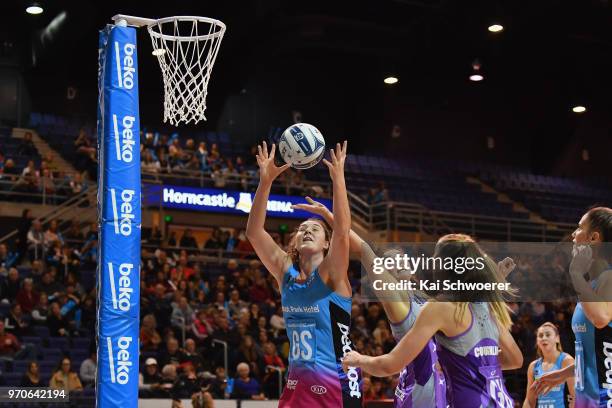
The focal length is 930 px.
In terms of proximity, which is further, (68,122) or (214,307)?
(68,122)

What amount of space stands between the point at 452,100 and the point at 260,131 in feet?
22.3

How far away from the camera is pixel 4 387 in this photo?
12.7 m

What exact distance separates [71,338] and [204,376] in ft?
9.53

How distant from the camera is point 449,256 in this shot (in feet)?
15.4

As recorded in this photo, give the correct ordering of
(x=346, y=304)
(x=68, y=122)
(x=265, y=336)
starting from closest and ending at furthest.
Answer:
1. (x=346, y=304)
2. (x=265, y=336)
3. (x=68, y=122)

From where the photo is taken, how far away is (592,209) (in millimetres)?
5422

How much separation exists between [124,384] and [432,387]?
8.03 feet

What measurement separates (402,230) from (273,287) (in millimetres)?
5553

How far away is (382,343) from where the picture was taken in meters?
17.3

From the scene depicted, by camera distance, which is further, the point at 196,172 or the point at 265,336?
the point at 196,172

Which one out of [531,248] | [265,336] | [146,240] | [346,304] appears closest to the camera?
[346,304]

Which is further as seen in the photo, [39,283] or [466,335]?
[39,283]

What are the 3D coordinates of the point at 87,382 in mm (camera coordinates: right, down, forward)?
(-3394, 2772, 14469)

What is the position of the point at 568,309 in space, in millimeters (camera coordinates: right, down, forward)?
(5768, 2318, 20469)

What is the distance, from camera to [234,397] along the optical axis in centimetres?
1459

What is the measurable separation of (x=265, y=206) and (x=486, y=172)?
24209 mm

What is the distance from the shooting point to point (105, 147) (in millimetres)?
7637

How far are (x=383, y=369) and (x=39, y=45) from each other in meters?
23.0

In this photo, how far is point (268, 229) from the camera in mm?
23500

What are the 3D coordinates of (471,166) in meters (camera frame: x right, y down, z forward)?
(5.29, -1.20, 29.80)

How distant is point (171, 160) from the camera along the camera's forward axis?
896 inches

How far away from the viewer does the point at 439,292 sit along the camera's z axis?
185 inches
